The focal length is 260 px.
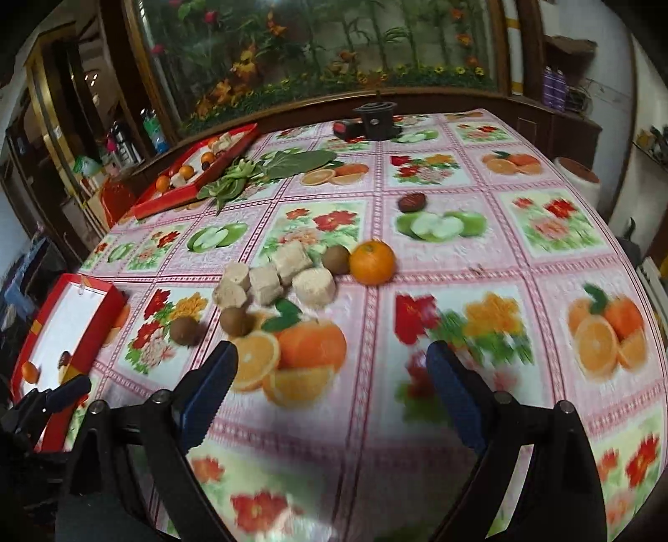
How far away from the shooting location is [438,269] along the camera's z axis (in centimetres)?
18.1

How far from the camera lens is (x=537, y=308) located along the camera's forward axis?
0.13 meters

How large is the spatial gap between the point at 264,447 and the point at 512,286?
0.19 meters

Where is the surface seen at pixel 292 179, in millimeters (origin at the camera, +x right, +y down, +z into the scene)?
(-53, -129, 331)

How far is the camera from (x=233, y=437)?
0.12 metres

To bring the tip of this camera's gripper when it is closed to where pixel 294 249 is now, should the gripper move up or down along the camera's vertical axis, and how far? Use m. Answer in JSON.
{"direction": "up", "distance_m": 0.056}

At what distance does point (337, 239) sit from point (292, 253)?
54mm

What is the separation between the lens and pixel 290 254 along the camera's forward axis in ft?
0.62

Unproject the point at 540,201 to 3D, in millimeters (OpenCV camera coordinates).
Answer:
(219, -76, 194)

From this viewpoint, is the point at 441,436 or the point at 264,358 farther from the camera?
the point at 264,358

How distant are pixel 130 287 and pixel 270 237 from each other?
0.668ft

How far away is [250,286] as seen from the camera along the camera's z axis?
20.5 centimetres

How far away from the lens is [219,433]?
0.13m

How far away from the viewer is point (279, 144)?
46.7cm

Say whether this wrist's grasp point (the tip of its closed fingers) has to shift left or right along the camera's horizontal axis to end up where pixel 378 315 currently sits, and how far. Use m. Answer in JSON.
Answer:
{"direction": "right", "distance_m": 0.030}

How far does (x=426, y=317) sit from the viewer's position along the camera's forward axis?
15.8 centimetres

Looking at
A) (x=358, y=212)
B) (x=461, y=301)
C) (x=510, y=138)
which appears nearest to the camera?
(x=461, y=301)

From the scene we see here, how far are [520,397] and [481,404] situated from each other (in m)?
0.07

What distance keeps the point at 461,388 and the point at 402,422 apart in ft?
0.19

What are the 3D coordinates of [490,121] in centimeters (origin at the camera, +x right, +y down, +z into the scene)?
(30.3, -29.2, 35.4)

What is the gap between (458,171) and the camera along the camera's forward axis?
10.60 inches

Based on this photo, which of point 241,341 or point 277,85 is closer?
point 241,341

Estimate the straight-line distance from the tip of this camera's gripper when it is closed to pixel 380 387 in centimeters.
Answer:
3.8

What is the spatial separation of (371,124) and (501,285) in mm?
341

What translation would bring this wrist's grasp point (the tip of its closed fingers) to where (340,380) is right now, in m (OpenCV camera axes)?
(0.005, 0.025, 0.013)

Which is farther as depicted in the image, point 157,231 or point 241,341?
point 157,231

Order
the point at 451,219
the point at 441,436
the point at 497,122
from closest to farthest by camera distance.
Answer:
the point at 441,436
the point at 451,219
the point at 497,122
